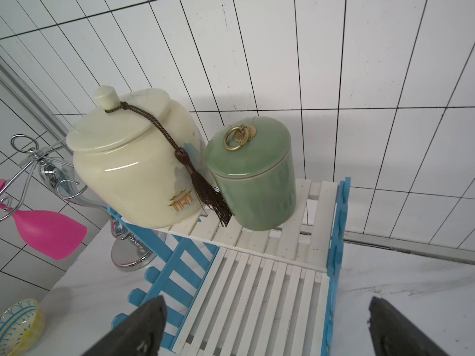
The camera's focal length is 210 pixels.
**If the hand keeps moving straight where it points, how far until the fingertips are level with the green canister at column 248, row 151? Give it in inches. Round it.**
4 in

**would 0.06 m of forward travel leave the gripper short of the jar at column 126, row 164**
yep

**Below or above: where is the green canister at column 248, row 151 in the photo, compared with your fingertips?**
above

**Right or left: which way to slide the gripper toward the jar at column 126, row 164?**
left

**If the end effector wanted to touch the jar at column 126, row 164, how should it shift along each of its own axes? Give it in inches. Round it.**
left by 5 in, up by 1 in, forward by 4 in

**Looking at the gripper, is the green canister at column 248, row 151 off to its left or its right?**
left

